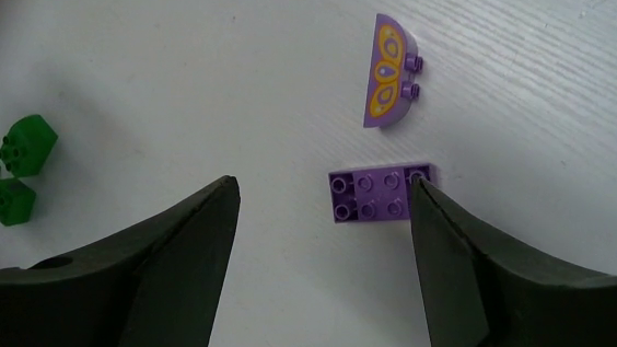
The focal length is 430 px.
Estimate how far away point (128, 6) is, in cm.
33.9
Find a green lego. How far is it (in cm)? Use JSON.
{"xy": [31, 138], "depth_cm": 36.7}
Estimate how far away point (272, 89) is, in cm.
29.6
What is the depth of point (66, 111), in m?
0.371
